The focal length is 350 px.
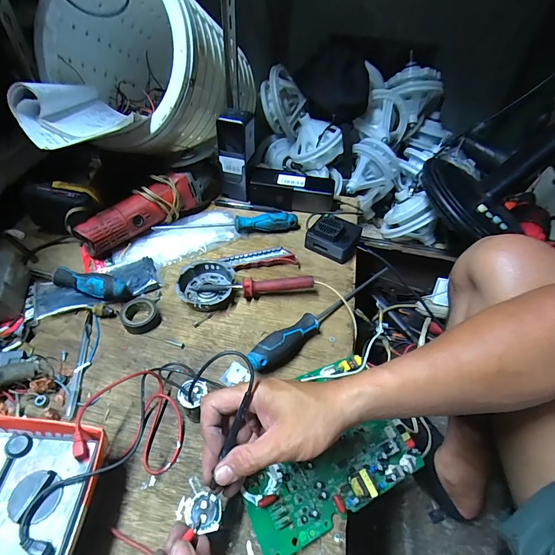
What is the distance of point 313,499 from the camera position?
0.354 metres

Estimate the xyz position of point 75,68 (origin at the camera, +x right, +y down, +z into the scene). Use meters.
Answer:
(-0.374, -0.387, 0.645)

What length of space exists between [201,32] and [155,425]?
0.563m

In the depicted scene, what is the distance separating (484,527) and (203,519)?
572 mm

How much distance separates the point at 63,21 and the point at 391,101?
0.681 m

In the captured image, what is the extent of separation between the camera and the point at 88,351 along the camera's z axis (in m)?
0.465

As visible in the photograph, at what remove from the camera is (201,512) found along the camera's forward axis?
31.0 centimetres

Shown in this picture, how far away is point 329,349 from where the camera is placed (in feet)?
1.586

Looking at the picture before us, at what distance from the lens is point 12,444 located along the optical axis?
31.9cm

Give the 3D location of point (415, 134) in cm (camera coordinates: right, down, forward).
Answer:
(36.4, -37.6, 91.8)

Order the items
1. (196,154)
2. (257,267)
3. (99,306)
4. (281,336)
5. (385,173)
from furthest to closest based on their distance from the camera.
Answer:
(385,173)
(196,154)
(257,267)
(99,306)
(281,336)

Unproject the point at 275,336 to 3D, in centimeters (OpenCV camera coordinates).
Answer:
(-0.3, 7.6, 44.9)

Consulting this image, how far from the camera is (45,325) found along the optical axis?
19.09 inches

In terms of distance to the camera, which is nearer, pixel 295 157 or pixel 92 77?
pixel 92 77

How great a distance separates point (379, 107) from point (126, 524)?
0.909m

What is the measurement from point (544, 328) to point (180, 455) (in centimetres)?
38.2

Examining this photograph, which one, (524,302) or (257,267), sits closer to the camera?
(524,302)

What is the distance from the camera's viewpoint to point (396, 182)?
2.734 feet

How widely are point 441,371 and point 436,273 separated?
553 millimetres

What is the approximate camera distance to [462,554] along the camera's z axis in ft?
1.951

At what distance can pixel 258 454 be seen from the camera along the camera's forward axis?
289 millimetres

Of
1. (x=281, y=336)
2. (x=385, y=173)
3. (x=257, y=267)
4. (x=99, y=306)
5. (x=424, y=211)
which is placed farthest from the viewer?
(x=385, y=173)

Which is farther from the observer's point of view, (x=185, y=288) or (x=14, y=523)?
(x=185, y=288)
